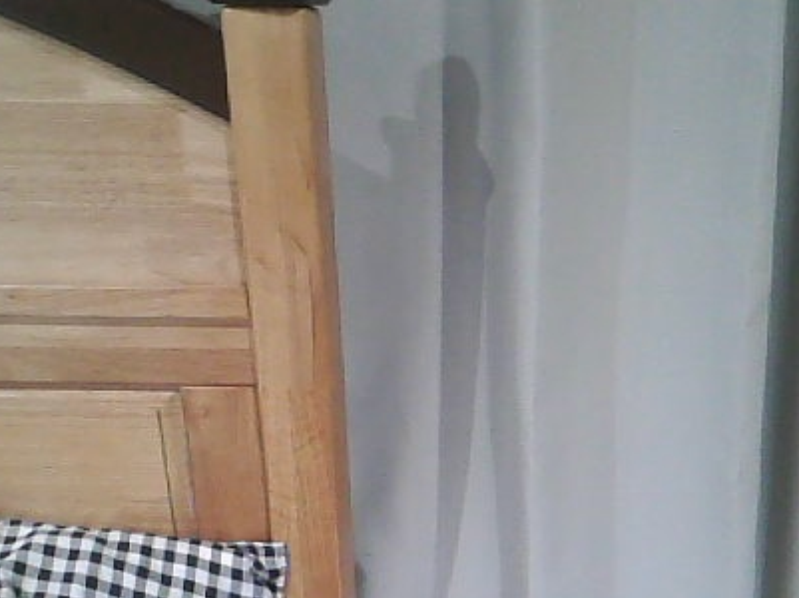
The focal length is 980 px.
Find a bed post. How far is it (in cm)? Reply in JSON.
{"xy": [273, 42], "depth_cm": 71.8}
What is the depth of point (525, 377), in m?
0.877
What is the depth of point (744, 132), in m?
0.858
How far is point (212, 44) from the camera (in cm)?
73.4
